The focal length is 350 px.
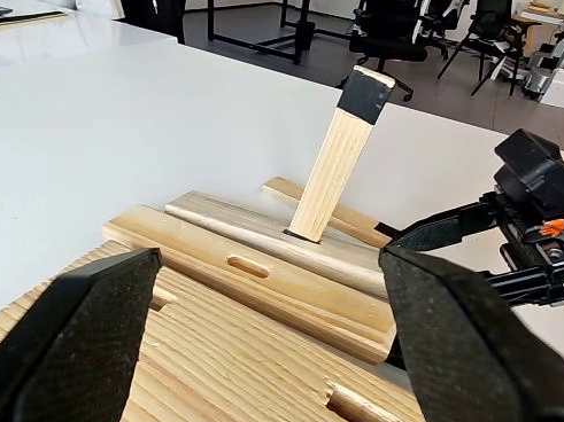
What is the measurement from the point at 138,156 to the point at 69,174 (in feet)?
0.227

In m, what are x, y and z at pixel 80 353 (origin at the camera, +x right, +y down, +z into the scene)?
(-0.035, 0.025, 0.057)

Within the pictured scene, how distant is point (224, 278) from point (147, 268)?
14.3cm

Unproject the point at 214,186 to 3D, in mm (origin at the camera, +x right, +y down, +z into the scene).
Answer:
(-67, -24, 341)

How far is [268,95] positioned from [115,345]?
53.1 cm

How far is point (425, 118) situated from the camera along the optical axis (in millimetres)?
571

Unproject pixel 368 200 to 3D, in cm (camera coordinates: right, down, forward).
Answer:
(8.7, -1.0, 36.1)

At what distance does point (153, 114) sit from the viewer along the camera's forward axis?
44.5 centimetres

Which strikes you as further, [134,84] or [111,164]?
[134,84]

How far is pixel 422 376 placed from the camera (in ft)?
0.245

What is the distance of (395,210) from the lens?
0.355 metres

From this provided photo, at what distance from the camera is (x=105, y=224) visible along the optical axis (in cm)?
25.5

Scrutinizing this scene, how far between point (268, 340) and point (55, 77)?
1.678 ft

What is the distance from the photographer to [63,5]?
0.933m

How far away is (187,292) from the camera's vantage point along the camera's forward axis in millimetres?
208

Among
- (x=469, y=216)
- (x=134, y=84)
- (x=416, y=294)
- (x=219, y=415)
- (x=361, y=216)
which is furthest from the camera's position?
(x=134, y=84)

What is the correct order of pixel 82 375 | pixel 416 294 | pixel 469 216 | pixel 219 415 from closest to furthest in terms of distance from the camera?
1. pixel 82 375
2. pixel 416 294
3. pixel 219 415
4. pixel 469 216

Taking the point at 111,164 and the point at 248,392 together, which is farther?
the point at 111,164

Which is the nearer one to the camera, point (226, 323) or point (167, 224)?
point (226, 323)

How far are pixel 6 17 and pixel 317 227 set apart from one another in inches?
32.57

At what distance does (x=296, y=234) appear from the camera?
27.4cm

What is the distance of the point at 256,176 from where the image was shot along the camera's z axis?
36.7 cm

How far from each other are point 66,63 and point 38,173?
1.067ft
